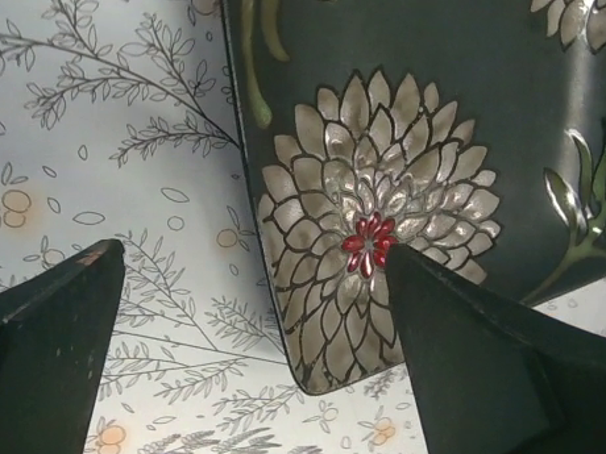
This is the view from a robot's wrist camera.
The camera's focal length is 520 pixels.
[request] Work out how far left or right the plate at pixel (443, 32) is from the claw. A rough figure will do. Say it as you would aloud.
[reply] Right seven centimetres
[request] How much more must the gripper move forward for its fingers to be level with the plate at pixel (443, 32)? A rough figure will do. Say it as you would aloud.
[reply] Ten centimetres
